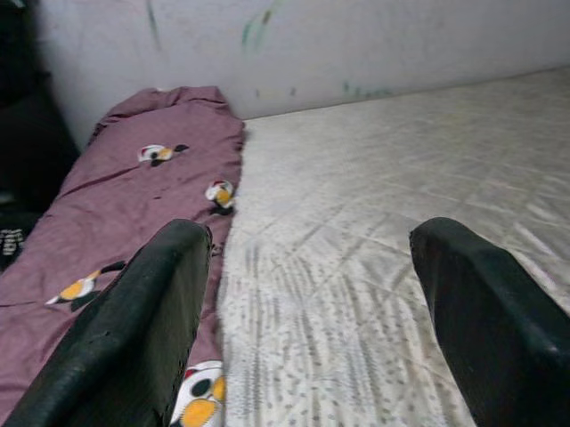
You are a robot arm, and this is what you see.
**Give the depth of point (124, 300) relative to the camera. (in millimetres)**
Approx. 62 mm.

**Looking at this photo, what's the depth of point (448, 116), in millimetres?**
Approx. 1042 mm.

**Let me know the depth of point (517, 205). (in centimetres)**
Approx. 67.8 cm.

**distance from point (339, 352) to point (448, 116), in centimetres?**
Approx. 82.4 cm.

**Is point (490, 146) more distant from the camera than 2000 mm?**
No.

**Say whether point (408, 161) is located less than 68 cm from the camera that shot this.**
No.

